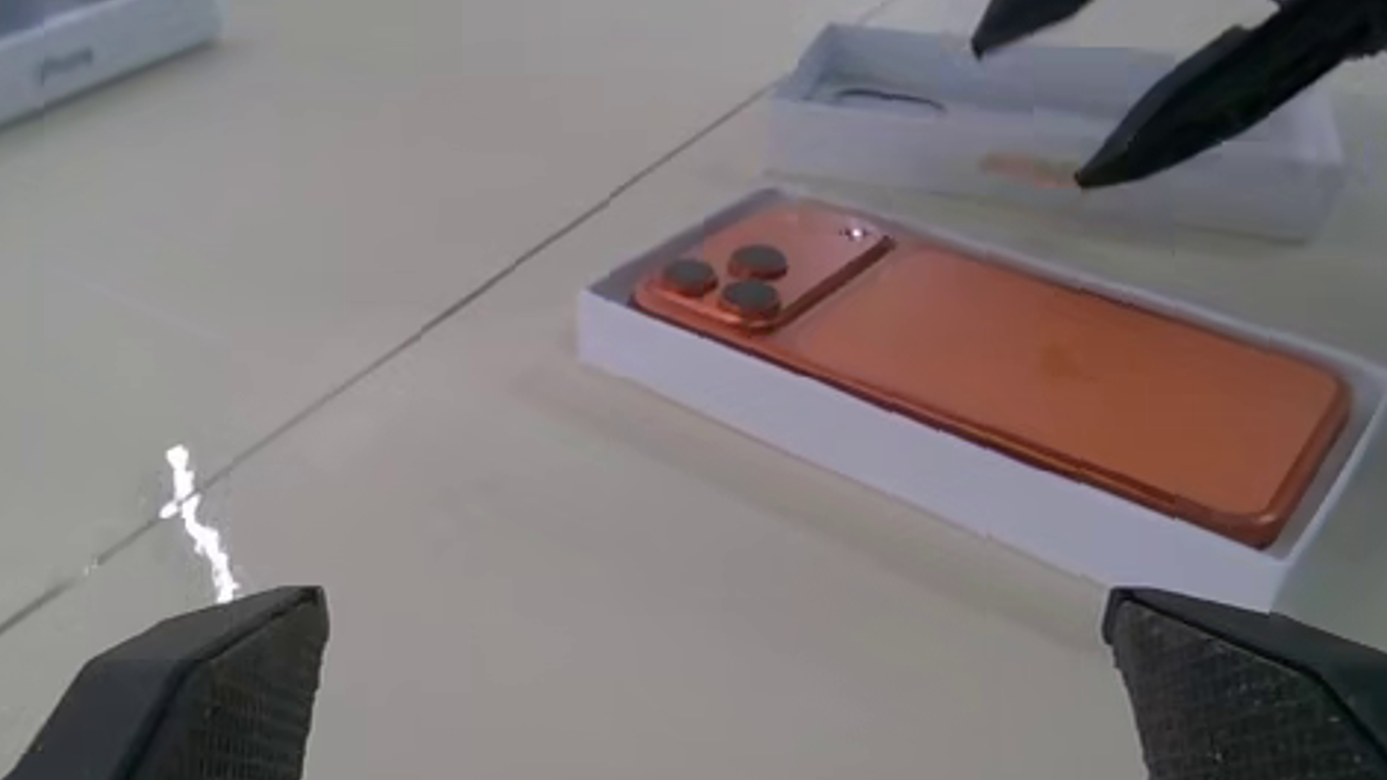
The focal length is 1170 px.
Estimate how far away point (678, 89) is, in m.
0.482
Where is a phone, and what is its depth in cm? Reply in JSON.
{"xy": [1194, 422], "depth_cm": 25.1}
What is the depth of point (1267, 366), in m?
0.269
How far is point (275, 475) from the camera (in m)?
0.279
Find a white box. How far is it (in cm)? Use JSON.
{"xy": [1085, 531], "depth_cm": 23.7}
